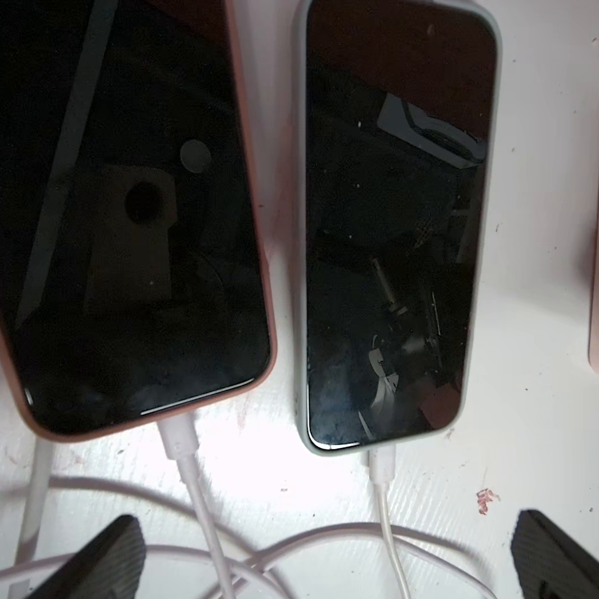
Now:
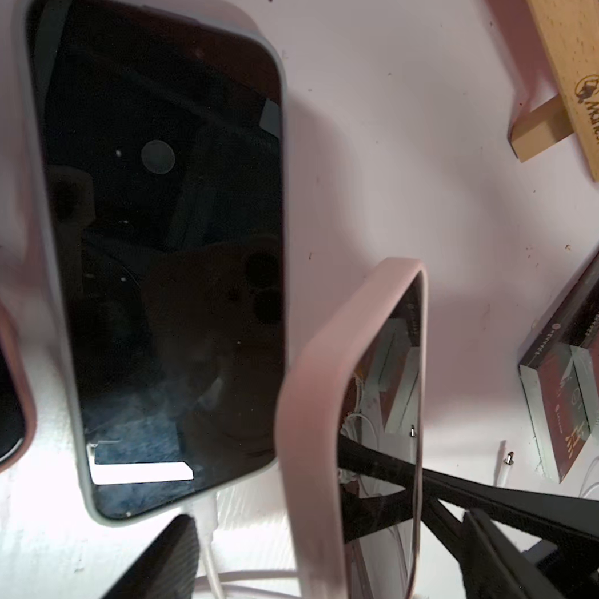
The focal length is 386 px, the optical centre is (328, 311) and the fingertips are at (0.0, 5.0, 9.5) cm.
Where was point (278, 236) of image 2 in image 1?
[478, 205]
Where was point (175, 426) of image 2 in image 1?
[372, 375]
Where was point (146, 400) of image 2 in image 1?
[354, 347]
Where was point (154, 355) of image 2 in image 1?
[363, 307]
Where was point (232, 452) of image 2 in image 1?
[414, 410]
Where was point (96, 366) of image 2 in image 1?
[322, 309]
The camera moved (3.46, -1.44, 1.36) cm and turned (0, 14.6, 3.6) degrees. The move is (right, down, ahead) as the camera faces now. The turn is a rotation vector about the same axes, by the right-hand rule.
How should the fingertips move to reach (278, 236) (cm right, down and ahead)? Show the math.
Same point in image 1: (478, 205)
Lens distortion: small
Without the rotation = (478, 205) rotated by (0, -14.6, -3.6) degrees = (367, 206)
Parallax in x = 367 - 278 = 89 px
Pixels from centre = 367 - 328 = 39 px
Depth = (focal length * move right - pixels from centre * move ahead) / parallax = (386 * 3.46 - 39 * 1.36) / 89 = (1335.56 - 53.04) / 89 = 1282.52 / 89 = 14.4 cm
Right of the camera ≈ -1.9 cm
Down from the camera ≈ -2.6 cm
From the fingertips = (right, down, depth) - fingertips = (-1.9, -2.6, 14.4) - (0.0, 5.0, 9.5) = (-1.9, -7.6, 4.9) cm
Between the fingers? no
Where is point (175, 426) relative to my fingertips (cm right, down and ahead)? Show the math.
Same point in image 1: (372, 375)
Lens distortion: small
Without the rotation = (372, 375) rotated by (0, -14.6, -3.6) degrees = (277, 375)
Parallax in x = 277 - 175 = 102 px
Pixels from centre = 277 - 328 = -51 px
Depth = (focal length * move right - pixels from centre * move ahead) / parallax = (386 * 3.46 - (-51) * 1.36) / 102 = (1335.56 - (-69.36)) / 102 = 1404.92 / 102 = 13.8 cm
Right of the camera ≈ -5.5 cm
Down from the camera ≈ 3.8 cm
From the fingertips = (right, down, depth) - fingertips = (-5.5, 3.8, 13.8) - (0.0, 5.0, 9.5) = (-5.5, -1.2, 4.3) cm
Between the fingers? no
